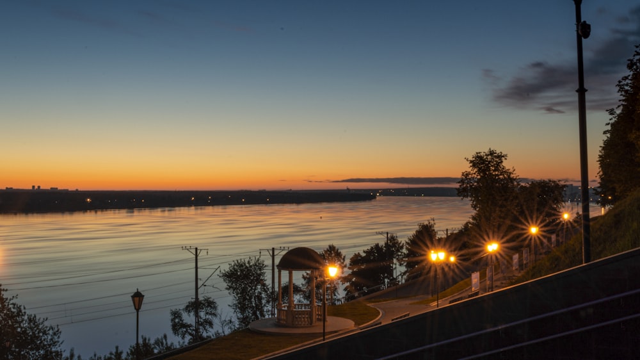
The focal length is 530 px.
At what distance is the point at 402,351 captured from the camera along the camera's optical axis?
38.6 feet

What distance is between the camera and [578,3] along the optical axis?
1212 cm

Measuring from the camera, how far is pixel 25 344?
162 ft

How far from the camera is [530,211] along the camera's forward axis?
2443 inches

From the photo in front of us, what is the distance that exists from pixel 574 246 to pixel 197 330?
30363 mm

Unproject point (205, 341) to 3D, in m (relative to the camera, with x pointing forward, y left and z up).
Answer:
(24.48, 5.27, -7.46)

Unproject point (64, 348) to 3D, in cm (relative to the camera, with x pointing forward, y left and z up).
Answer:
(6397, 3075, -2033)

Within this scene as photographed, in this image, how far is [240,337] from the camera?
22.6m

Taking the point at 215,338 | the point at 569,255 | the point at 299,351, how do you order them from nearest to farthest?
the point at 299,351
the point at 569,255
the point at 215,338

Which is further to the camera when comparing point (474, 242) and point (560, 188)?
point (560, 188)

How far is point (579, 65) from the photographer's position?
12.1 meters

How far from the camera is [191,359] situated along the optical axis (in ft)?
65.0

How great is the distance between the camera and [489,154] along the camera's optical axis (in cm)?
5219

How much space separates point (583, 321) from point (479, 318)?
6.41ft

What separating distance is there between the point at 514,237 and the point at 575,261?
38853 millimetres

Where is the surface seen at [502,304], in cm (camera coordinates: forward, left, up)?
(1101, -379, -258)

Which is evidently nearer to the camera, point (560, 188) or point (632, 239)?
point (632, 239)

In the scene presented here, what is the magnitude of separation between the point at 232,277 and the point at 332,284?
15.9m

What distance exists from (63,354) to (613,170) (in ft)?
200

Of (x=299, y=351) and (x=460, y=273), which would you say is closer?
(x=299, y=351)

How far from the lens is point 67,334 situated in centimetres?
7138

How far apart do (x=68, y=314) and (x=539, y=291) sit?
79604 millimetres

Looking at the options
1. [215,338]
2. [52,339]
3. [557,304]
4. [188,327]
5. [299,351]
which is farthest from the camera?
[188,327]
